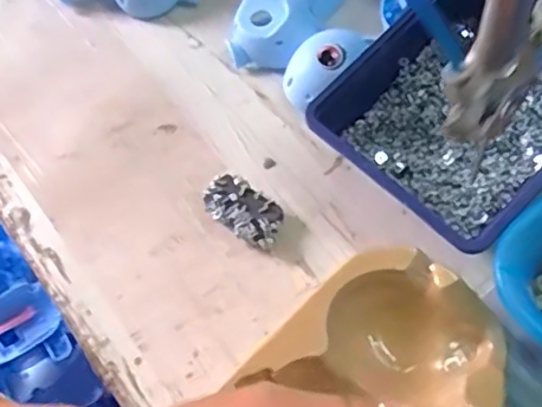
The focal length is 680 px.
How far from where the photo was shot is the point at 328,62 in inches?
18.79

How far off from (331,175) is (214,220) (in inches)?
3.37

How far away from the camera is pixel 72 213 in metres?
0.482

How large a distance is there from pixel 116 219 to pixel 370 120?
0.185 m

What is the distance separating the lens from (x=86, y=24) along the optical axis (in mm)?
567

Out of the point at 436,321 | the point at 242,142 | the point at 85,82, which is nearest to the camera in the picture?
the point at 436,321

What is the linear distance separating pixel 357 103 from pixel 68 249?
0.707ft

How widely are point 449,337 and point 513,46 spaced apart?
216mm

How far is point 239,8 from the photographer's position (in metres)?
0.520

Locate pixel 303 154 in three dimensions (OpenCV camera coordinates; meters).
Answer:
(0.024, -0.034, 0.478)

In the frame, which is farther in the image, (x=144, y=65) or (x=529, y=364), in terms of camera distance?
(x=144, y=65)

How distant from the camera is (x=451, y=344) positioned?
375 mm

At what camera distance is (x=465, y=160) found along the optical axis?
429 mm

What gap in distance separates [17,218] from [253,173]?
16.0cm

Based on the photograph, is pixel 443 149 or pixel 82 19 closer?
pixel 443 149

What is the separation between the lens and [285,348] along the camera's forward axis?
0.355m

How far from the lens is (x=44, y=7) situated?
22.71 inches

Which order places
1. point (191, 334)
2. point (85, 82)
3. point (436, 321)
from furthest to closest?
point (85, 82)
point (191, 334)
point (436, 321)

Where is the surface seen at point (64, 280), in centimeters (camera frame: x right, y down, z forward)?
(-13.1, 4.9, 45.6)

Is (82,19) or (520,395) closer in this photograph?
(520,395)

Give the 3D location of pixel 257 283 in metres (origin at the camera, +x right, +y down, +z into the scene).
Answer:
(-0.008, 0.051, 0.438)

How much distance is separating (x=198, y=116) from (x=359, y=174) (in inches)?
4.96

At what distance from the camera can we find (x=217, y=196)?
452mm
